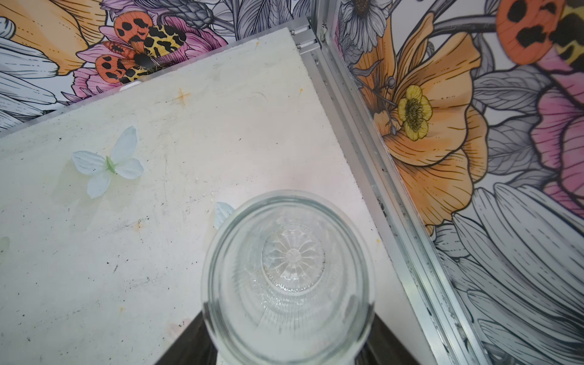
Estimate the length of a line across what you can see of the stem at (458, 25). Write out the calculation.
Physical span ≈ 5.2 cm
Edges: (434, 28), (495, 22)
Span in the image = √((495 − 434)² + (28 − 22)²) = 61 px
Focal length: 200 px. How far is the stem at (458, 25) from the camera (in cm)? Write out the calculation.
Distance = focal length × physical span ÷ span in the image = 200 × 5.2 ÷ 61 = 17.0 cm
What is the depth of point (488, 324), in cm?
26.1
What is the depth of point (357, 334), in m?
0.076
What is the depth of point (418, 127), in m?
0.263
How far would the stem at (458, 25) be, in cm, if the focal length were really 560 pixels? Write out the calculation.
Distance = focal length × physical span ÷ span in the image = 560 × 5.2 ÷ 61 = 47.7 cm
